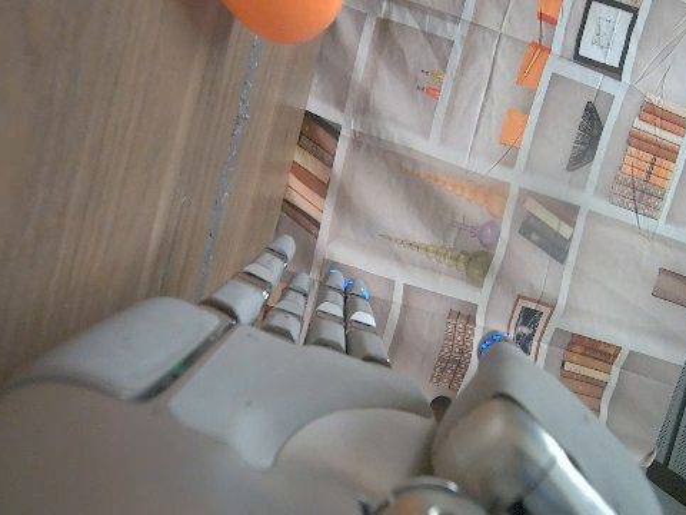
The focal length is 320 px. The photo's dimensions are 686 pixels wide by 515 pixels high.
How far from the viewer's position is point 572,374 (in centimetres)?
56.3

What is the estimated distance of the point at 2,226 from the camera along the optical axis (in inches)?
4.28

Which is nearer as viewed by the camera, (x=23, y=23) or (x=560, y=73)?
(x=23, y=23)

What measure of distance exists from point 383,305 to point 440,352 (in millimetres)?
130

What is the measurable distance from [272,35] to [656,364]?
31.57 inches

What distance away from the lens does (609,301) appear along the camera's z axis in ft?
1.798

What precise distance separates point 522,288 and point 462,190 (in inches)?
7.71

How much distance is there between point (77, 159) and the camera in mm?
129

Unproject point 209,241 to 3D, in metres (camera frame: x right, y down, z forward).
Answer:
(-0.107, -0.012, 0.272)

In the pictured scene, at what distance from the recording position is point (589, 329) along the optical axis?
55.2 centimetres

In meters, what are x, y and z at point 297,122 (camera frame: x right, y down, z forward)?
(-0.065, -0.186, 0.494)

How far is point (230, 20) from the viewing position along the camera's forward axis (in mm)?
215

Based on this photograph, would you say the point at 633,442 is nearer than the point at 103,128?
No

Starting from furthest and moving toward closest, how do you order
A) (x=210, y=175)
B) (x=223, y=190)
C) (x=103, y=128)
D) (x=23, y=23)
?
(x=223, y=190) > (x=210, y=175) > (x=103, y=128) > (x=23, y=23)

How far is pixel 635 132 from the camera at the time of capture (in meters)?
0.526

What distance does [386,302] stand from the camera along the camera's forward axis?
542 mm

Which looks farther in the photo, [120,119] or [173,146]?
[173,146]

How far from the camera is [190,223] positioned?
0.231m

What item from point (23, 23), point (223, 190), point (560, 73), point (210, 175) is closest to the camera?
point (23, 23)

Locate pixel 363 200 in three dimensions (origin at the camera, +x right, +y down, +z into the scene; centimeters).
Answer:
(3.7, -8.7, 53.9)

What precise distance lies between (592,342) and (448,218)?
0.353 meters

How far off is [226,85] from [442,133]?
0.398 m

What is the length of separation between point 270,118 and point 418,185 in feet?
0.902
